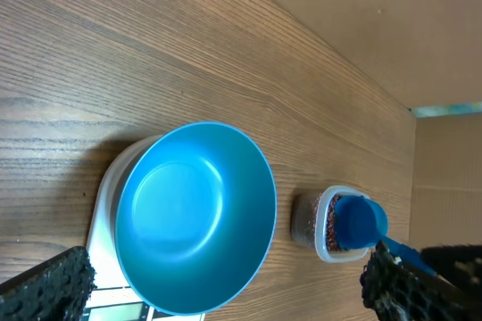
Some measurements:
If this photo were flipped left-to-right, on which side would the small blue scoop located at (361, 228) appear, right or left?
left
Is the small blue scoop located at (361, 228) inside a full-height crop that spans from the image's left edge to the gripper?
no
